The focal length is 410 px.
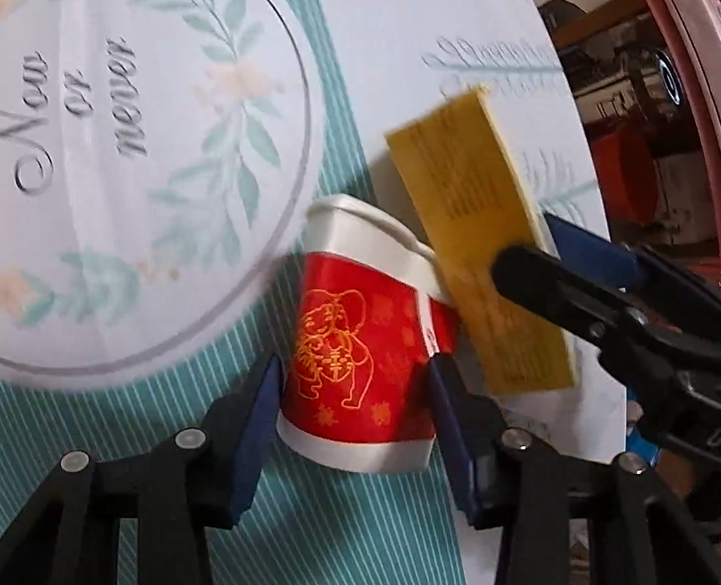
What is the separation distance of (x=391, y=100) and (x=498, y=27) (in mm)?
109

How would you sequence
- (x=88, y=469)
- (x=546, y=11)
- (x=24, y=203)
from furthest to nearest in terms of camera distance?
1. (x=546, y=11)
2. (x=24, y=203)
3. (x=88, y=469)

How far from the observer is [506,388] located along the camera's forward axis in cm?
15.8

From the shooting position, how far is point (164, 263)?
126mm

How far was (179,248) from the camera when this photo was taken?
129 millimetres

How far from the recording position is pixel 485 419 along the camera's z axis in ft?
0.292

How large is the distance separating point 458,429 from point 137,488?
6.9 centimetres

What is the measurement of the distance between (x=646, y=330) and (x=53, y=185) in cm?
19.4

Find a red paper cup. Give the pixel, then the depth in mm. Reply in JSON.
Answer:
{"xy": [361, 367], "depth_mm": 111}

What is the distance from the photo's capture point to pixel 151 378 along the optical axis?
0.124 metres

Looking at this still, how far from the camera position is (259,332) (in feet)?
0.465

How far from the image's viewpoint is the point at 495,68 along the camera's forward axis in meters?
0.195

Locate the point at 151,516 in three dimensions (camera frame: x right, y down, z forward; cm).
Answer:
(-3.5, 3.9, 5.5)

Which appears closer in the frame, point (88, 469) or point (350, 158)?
point (88, 469)

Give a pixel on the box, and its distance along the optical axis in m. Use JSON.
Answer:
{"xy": [473, 236], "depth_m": 0.135}

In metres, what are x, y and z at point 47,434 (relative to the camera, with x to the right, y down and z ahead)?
(-0.110, 0.053, 0.106)

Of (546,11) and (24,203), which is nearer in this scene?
(24,203)

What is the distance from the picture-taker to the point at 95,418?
0.377 feet

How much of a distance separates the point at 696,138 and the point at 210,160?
1651mm
